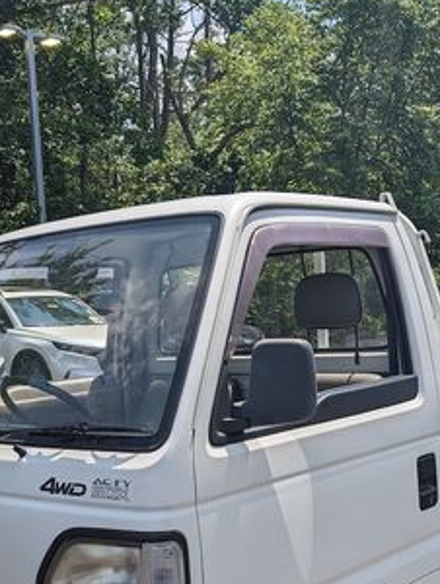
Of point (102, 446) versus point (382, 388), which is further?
point (382, 388)

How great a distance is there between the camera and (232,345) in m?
2.59

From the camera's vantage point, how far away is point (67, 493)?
2.35m

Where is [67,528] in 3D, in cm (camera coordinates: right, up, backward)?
(-40, -62, -233)

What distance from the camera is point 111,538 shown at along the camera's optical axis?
225 centimetres

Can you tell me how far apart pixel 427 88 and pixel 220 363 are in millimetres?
18465

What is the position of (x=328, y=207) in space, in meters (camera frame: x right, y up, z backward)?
(0.36, 0.28, -3.09)

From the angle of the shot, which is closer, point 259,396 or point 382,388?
point 259,396

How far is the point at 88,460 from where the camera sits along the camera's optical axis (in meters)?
2.37

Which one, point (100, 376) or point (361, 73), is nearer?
point (100, 376)

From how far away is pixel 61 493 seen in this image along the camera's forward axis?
7.77 feet

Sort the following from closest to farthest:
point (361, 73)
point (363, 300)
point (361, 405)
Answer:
1. point (361, 405)
2. point (363, 300)
3. point (361, 73)

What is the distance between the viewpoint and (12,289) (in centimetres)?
344

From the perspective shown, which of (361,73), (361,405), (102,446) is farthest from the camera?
(361,73)

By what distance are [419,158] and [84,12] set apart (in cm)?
1090

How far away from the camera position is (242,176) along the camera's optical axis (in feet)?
77.6

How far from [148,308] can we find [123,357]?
173 mm

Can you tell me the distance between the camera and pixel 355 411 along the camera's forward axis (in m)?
2.88

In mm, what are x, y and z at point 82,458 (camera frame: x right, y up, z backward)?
(-368, -446, -2391)

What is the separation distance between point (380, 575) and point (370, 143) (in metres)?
17.6

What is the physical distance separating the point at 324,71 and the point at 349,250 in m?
17.7

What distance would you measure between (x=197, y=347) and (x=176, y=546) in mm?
554

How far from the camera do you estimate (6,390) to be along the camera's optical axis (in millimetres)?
2955
